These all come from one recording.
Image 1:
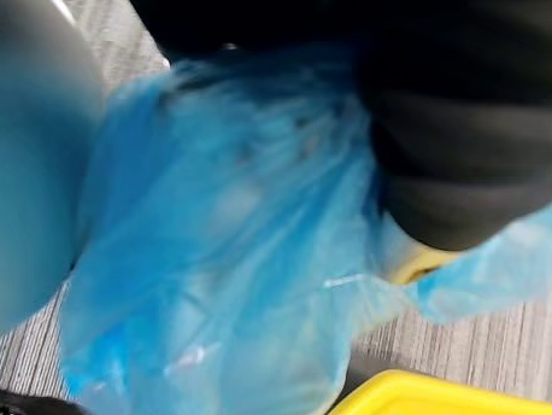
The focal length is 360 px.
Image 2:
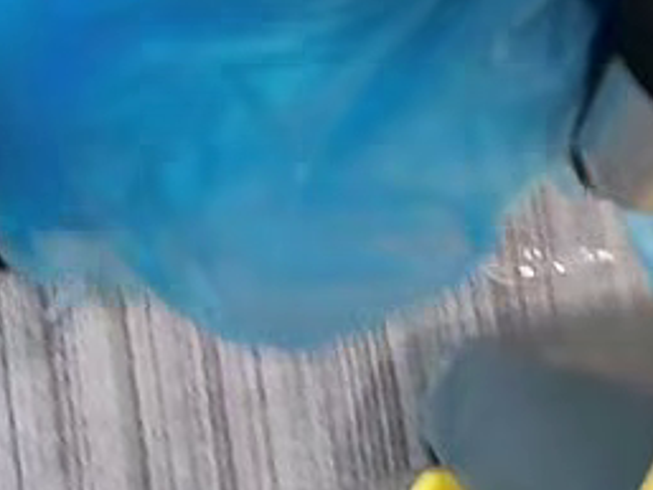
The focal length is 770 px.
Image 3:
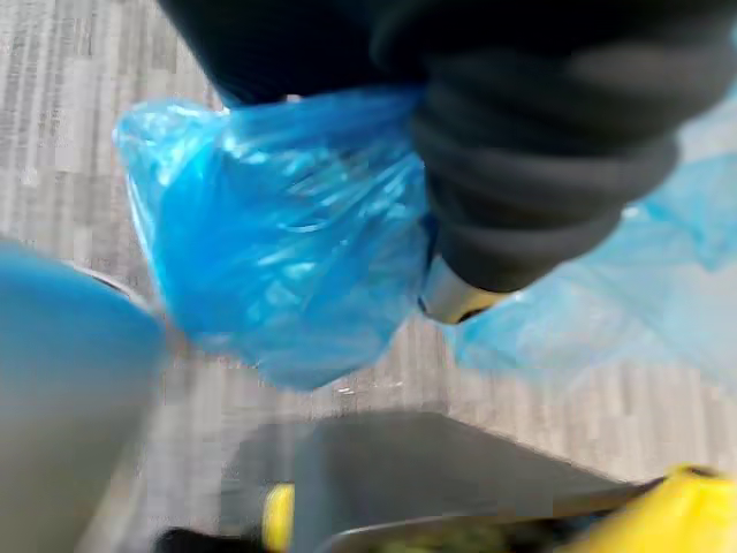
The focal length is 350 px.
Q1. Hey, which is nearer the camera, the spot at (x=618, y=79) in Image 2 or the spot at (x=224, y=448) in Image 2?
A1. the spot at (x=618, y=79) in Image 2

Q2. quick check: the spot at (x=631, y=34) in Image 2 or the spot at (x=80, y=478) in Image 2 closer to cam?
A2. the spot at (x=631, y=34) in Image 2

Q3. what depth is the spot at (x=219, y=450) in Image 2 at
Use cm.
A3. 59.2 cm

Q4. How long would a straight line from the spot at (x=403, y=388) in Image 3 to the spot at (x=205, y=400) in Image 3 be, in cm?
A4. 31.0 cm

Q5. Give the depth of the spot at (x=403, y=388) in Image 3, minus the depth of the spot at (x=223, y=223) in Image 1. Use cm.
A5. 53.1 cm

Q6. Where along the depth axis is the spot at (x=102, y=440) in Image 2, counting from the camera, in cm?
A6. 57.9 cm

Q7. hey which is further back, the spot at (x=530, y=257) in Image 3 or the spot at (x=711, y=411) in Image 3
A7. the spot at (x=711, y=411) in Image 3

